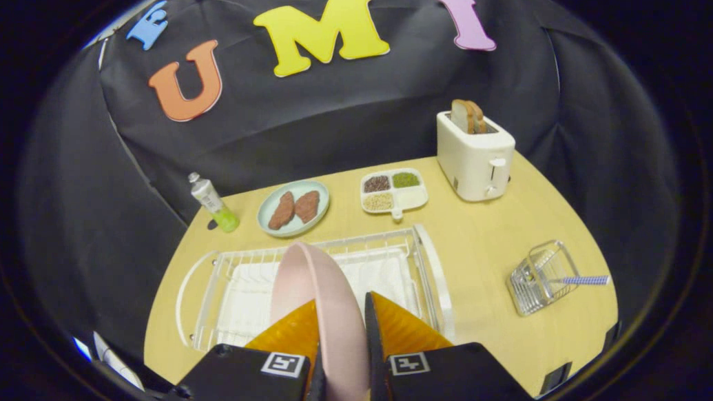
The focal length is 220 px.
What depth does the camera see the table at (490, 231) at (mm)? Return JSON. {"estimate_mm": 392}
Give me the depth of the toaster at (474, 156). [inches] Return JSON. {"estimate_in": 15.2}
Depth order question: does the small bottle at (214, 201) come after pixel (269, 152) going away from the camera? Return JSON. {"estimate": false}
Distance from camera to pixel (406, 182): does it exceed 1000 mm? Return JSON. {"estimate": false}
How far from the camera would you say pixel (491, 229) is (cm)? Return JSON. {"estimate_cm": 39.5}
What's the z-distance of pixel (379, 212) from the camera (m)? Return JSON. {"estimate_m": 0.508}
